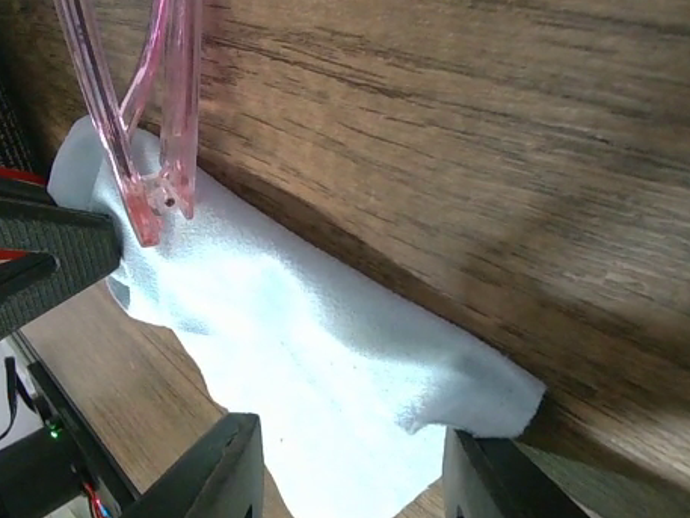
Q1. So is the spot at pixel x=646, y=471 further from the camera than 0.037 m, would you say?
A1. yes

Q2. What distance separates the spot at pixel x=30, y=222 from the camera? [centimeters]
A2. 14.2 cm

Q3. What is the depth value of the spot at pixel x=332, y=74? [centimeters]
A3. 9.4 cm

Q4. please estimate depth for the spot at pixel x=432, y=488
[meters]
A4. 0.118 m

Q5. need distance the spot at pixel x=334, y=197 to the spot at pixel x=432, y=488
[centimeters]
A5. 6.1 cm

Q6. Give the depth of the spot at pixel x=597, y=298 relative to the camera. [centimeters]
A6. 7.4 cm

